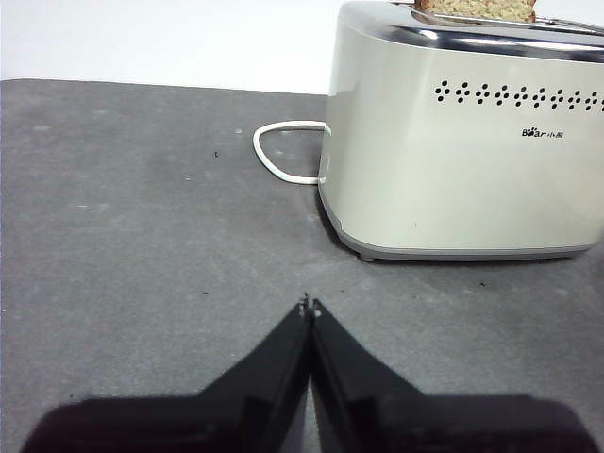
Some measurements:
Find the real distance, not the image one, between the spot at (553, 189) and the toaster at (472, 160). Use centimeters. about 7.5 centimetres
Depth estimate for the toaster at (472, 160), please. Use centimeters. about 30.0 centimetres
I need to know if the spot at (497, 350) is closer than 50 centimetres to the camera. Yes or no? yes
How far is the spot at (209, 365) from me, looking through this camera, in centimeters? about 25.9 centimetres
